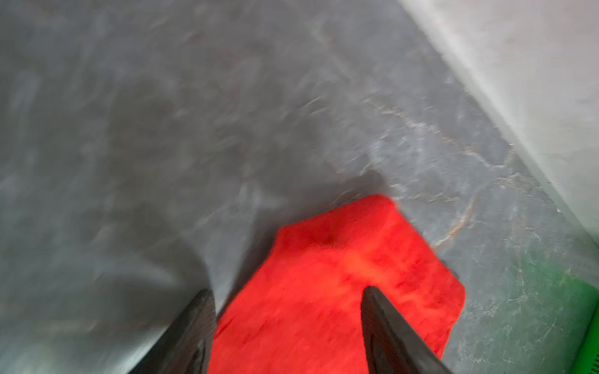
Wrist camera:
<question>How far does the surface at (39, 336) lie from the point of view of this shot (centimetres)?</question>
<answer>7.5 centimetres.</answer>
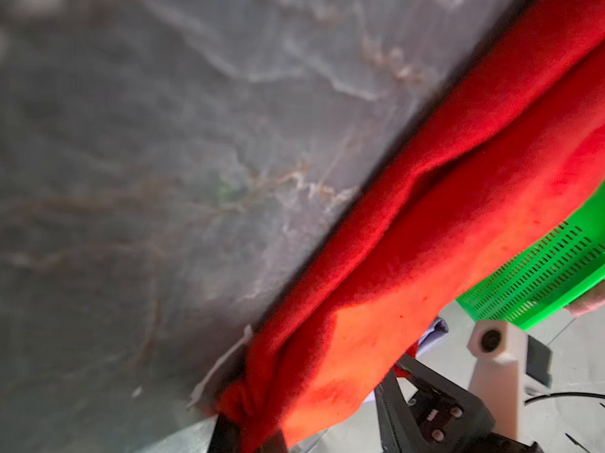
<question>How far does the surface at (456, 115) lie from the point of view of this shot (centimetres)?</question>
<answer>6.2 centimetres.</answer>
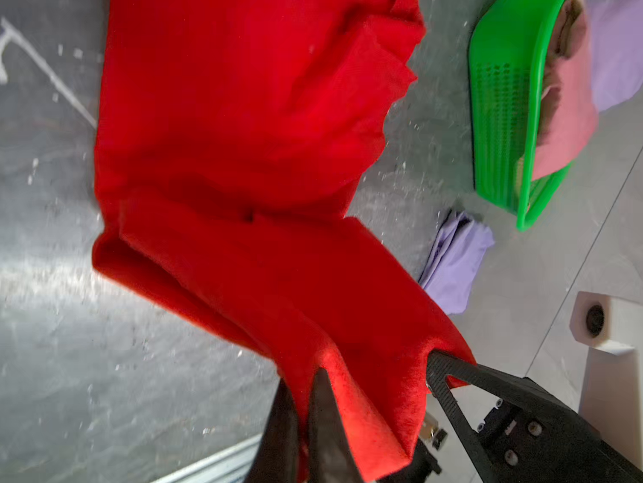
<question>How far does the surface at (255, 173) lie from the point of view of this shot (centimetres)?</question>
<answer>23.2 centimetres.</answer>
